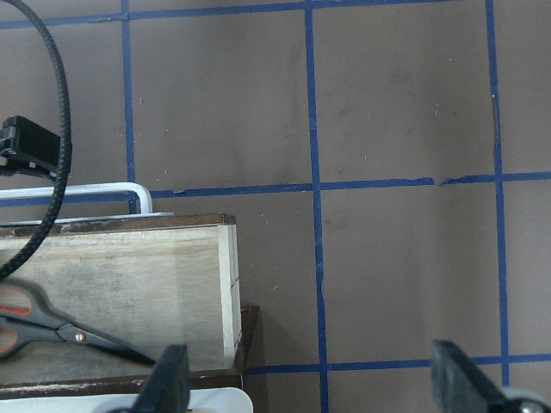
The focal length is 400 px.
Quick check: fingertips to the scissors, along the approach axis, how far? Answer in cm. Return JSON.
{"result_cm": 17.4}
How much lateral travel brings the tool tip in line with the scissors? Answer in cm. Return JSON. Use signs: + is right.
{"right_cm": -22.6}
